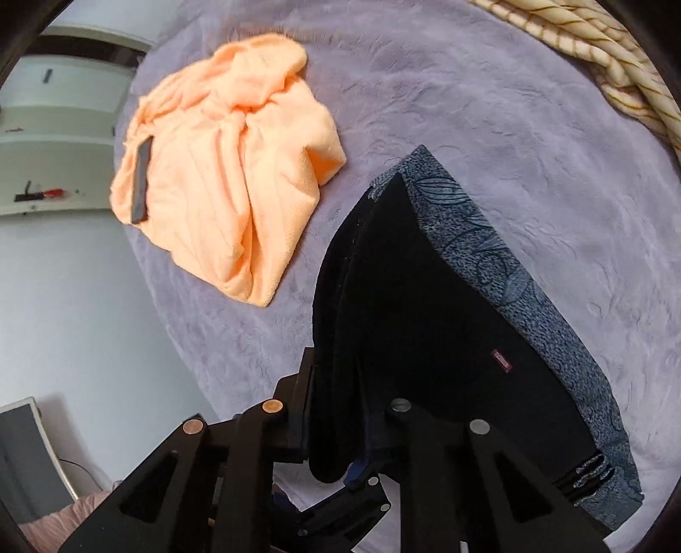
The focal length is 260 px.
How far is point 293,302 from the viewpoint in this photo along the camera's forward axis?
0.276m

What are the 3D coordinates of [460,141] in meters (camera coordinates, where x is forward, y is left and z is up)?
(0.174, -0.101, 0.121)

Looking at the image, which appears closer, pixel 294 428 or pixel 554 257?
pixel 294 428

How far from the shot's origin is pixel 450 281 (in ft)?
0.626

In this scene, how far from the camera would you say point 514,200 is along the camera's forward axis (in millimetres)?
164

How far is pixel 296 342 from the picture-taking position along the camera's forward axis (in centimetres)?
28.3

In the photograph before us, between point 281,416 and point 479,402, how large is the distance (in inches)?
7.33

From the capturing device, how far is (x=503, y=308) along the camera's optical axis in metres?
0.179

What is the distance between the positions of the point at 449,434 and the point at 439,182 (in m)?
0.180

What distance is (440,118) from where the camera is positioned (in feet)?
0.579

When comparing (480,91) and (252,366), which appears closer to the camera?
(480,91)

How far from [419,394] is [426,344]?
0.042m

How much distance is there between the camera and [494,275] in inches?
7.07

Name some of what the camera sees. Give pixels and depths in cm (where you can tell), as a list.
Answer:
- beige striped garment (596, 55)
- orange towel (230, 170)
- lilac bedspread (489, 106): 15.3 cm

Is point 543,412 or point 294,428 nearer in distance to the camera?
point 294,428

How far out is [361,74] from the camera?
0.198 m

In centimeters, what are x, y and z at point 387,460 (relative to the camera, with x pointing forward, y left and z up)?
(6.3, -1.4, -4.8)

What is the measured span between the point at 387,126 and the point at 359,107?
3.7 centimetres
